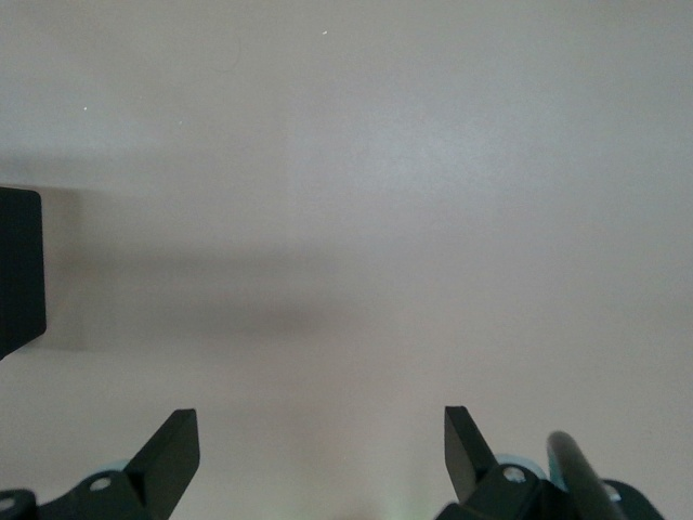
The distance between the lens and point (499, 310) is 633 mm.
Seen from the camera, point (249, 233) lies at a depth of 622 mm.
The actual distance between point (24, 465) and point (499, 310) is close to 808 mm.
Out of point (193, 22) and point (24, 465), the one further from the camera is point (24, 465).
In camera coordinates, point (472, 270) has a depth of 625 mm.
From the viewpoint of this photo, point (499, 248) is 619 mm away.
